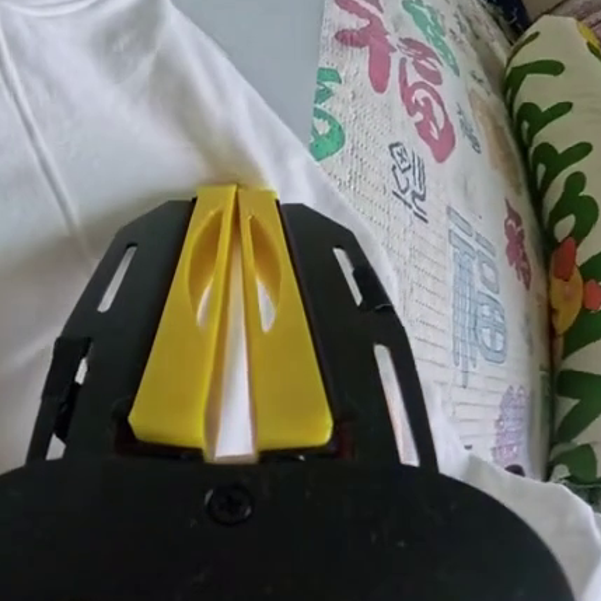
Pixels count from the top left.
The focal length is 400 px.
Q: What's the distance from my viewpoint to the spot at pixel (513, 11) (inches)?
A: Roughly 53.9 inches.
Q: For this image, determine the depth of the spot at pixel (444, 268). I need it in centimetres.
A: About 43.4 centimetres from the camera.
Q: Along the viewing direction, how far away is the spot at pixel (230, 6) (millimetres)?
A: The spot at pixel (230, 6) sits about 264 millimetres away.
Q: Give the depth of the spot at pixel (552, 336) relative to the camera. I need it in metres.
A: The depth is 0.721 metres.
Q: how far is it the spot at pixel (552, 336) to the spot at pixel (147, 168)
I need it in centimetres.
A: Estimated: 80.1 centimetres.
